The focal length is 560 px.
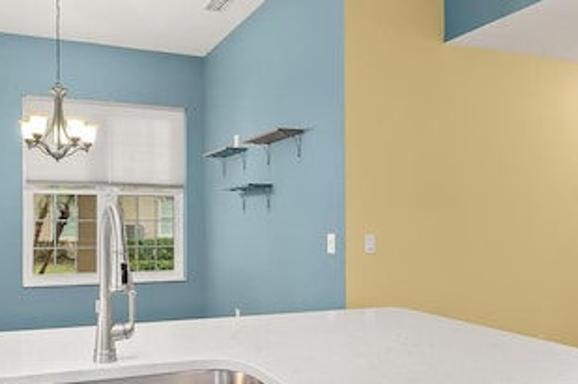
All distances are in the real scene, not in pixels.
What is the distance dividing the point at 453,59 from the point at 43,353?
9.53 ft

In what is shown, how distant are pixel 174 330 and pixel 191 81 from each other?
396 centimetres

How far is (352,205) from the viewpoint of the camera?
10.1ft

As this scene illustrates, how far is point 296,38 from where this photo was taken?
363 cm

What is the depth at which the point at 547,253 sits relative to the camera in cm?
368

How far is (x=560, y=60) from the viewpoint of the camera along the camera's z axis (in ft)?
12.7

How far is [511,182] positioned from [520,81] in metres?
0.65

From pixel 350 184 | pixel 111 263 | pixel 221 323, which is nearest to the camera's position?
pixel 111 263

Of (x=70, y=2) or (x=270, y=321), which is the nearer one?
(x=270, y=321)

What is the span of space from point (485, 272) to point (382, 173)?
918 mm

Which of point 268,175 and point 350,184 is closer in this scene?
point 350,184

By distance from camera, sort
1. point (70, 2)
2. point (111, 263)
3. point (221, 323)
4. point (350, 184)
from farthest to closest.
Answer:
1. point (70, 2)
2. point (350, 184)
3. point (221, 323)
4. point (111, 263)

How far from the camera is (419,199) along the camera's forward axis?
130 inches

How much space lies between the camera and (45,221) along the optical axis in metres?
4.67

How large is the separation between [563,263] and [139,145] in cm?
348

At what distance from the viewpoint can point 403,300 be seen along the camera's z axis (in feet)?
10.5

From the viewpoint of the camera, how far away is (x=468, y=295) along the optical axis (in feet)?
11.2

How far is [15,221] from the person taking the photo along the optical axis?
14.8 ft

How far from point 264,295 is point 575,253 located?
2.04m

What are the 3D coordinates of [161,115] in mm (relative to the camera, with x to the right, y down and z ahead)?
(-1206, -709, 5162)

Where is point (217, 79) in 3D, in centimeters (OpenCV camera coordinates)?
(-65, -99, 499)

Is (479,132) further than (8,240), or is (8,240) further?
(8,240)

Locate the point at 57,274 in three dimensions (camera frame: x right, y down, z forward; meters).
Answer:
(-2.05, 0.73, 4.69)
